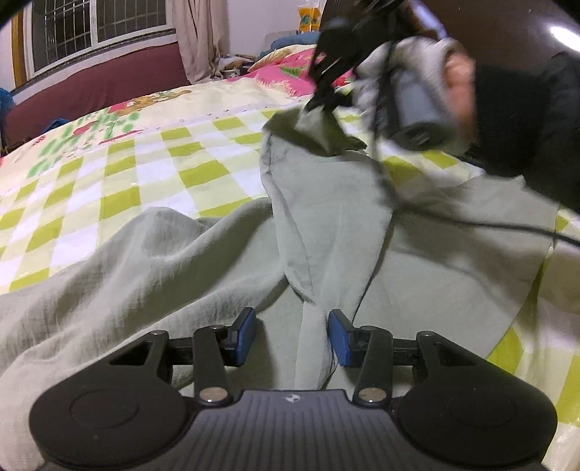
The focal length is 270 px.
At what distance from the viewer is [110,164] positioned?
35.0 centimetres

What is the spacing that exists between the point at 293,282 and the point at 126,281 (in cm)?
11.2

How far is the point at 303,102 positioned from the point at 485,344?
0.630m

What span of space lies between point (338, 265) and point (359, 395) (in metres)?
0.131

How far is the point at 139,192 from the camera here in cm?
28.5

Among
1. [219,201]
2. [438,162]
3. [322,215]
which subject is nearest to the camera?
[322,215]

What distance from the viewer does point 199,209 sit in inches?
10.00

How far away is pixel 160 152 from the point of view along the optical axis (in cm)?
37.4

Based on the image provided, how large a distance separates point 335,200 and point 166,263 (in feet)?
0.509

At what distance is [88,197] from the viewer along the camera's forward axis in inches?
11.06

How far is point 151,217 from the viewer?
0.188m

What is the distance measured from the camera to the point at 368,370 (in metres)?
0.073

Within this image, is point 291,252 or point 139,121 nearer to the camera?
point 291,252

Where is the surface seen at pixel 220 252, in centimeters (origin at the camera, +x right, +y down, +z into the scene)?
(-4.9, 0.1, 18.5)

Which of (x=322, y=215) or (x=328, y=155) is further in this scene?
(x=328, y=155)

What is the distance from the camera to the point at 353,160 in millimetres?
298

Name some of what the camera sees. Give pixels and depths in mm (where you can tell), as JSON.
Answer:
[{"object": "barred window", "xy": [97, 28]}, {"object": "thin black cable", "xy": [508, 226]}, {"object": "black knitted sleeve", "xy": [525, 120]}, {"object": "dark red wall panel", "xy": [90, 90], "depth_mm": 1287}, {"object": "pale grey-green cotton pants", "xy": [225, 261], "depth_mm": 188}, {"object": "light grey glove", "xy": [428, 73], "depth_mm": 128}]

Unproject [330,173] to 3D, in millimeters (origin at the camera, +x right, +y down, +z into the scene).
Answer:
(41, -81, 275)
